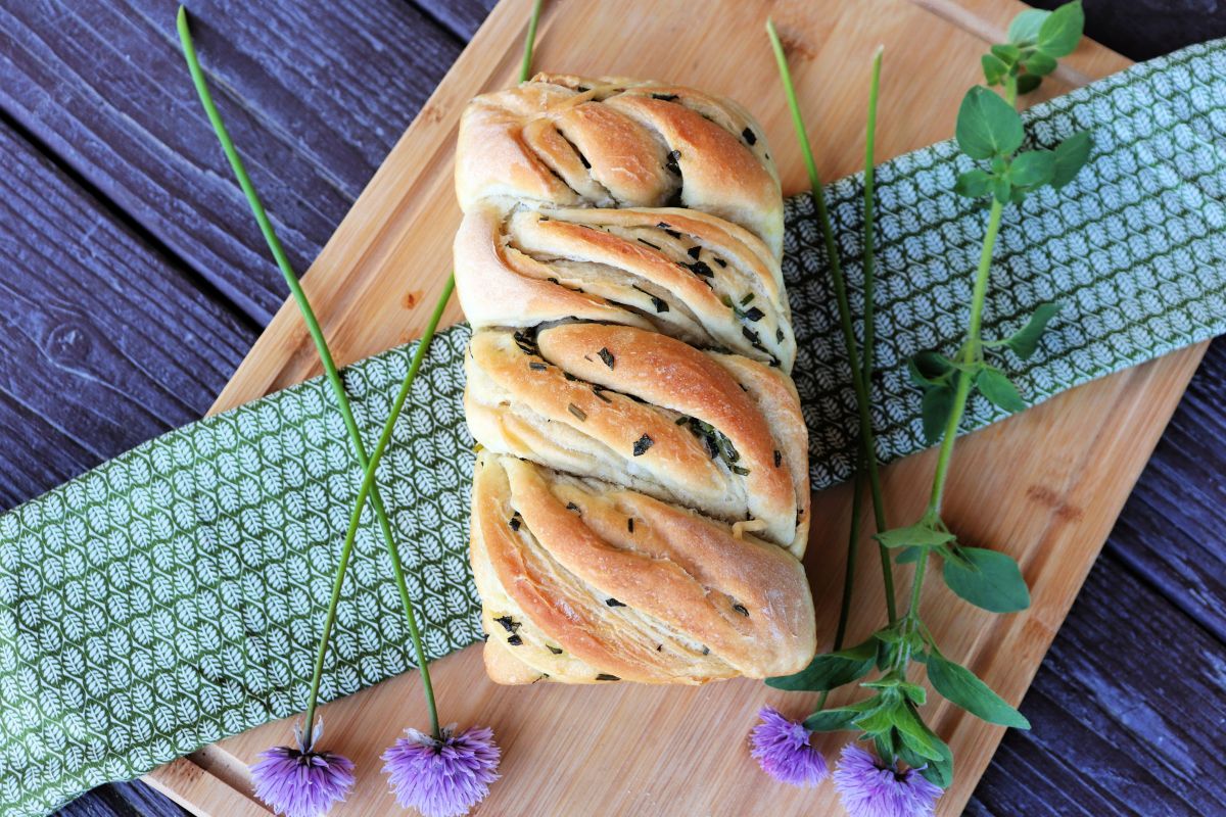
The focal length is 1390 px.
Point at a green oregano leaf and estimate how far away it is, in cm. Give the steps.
Location: (830, 669)
Edges: (766, 685), (876, 653)
Span in pixels = √((876 − 766)² + (685 − 653)²) = 115 px
True span ≈ 3.8 cm
Distance = focal length × true span ÷ span in pixels = 1390 × 3.8 ÷ 115 = 45.9 cm
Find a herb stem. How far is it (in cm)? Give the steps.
Location: (840, 302)
Edges: (771, 23), (894, 616)
Span in pixels = √((894 − 771)² + (616 − 23)²) = 606 px
True span ≈ 21.3 cm
Distance = focal length × true span ÷ span in pixels = 1390 × 21.3 ÷ 606 = 48.9 cm
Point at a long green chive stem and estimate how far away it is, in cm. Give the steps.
Location: (337, 392)
Edges: (184, 12), (435, 735)
Span in pixels = √((435 − 184)² + (735 − 12)²) = 765 px
True span ≈ 26.5 cm
Distance = focal length × true span ÷ span in pixels = 1390 × 26.5 ÷ 765 = 48.2 cm
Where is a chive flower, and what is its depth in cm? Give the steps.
Location: (786, 750)
Edges: (758, 712), (816, 784)
Span in pixels = √((816 − 758)² + (784 − 712)²) = 92 px
True span ≈ 3.2 cm
Distance = focal length × true span ÷ span in pixels = 1390 × 3.2 ÷ 92 = 48.3 cm
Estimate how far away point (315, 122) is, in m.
0.534
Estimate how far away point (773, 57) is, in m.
0.523
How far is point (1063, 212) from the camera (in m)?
0.508
